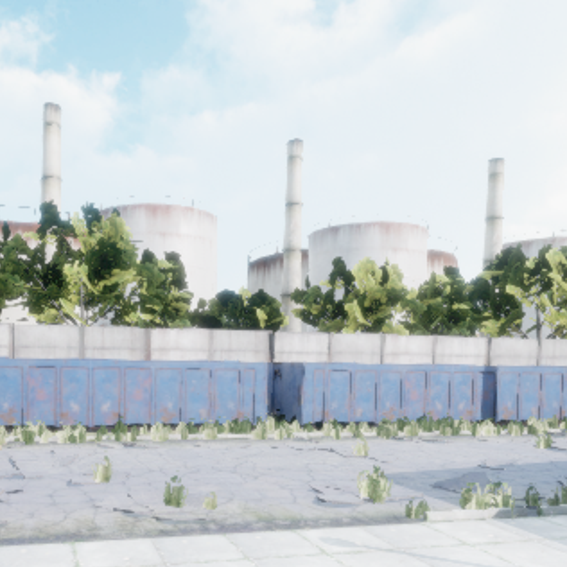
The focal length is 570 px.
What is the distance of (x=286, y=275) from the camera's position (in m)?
62.5

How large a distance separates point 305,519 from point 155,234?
49.6 meters

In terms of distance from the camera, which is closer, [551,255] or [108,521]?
[108,521]

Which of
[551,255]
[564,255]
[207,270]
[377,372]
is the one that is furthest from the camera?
[207,270]

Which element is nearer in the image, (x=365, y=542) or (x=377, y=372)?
(x=365, y=542)

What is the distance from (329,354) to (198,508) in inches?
774

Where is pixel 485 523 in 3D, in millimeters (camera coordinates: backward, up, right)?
(-8646, -3575, 2939)

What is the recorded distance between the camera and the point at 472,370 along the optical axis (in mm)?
22401

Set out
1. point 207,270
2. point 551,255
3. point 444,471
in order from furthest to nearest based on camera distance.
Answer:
point 207,270
point 551,255
point 444,471

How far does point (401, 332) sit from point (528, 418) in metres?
10.2

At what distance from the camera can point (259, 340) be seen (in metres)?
26.8

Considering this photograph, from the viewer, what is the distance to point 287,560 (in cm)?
638

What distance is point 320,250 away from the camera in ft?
223

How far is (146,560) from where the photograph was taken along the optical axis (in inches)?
237

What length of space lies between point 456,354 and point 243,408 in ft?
51.3

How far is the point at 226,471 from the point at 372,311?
783 inches

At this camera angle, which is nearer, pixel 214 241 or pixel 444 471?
pixel 444 471

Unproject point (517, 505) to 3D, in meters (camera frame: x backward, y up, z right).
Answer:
(-9.62, -3.64, 3.73)

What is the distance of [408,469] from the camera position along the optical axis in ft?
42.2

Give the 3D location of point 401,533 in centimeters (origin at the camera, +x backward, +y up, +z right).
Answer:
(-780, -345, 160)

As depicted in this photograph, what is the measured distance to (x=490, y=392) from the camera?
74.4ft

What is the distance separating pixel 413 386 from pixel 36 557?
56.6ft

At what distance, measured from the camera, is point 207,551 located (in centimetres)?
647
